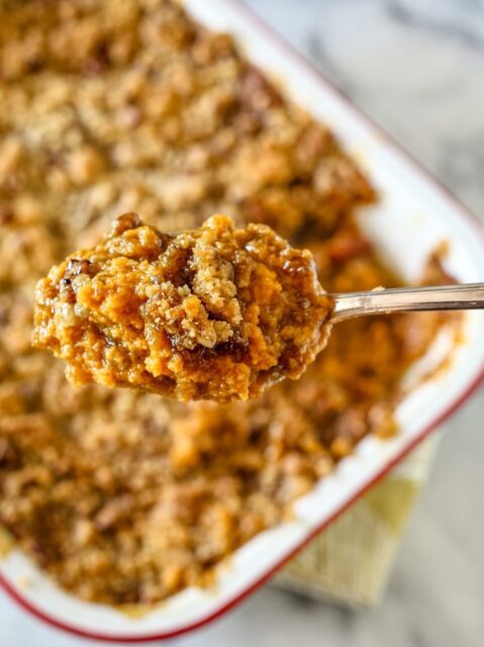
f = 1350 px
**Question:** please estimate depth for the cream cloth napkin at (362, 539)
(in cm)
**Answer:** Approx. 47.4 centimeters.

